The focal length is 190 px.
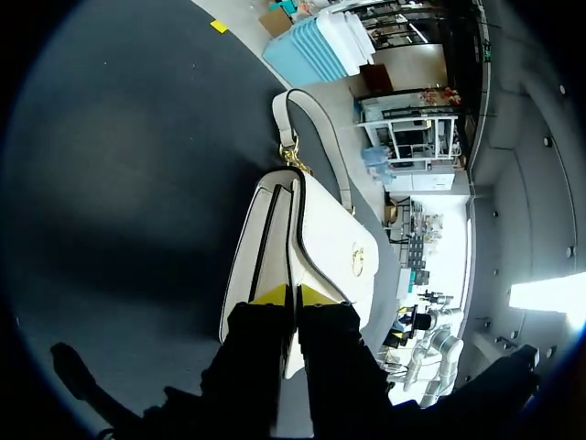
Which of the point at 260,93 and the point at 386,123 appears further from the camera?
the point at 386,123

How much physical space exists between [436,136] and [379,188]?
1.956 m

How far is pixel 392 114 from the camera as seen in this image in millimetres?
2709

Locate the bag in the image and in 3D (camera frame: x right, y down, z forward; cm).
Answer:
(311, 237), at (1.2, 1.2, 12.2)

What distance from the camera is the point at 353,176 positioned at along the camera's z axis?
2788 mm

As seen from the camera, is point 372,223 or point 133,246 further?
point 372,223

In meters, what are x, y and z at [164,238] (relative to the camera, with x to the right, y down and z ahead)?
(-0.075, 0.012, 0.095)

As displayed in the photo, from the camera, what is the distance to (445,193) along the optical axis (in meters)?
3.972

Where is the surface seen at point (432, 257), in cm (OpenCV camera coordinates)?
(389.4, 108.5, 430.3)

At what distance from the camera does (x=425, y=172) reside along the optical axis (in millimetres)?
3621

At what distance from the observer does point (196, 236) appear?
0.370ft

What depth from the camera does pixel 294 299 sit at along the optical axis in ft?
0.336

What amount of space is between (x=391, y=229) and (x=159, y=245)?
5520mm

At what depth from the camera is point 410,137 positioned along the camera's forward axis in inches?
120.72

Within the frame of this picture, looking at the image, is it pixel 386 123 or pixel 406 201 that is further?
pixel 406 201

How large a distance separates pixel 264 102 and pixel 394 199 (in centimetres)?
556.7

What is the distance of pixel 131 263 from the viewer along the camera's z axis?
0.077 meters

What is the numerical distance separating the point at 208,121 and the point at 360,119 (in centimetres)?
376.1
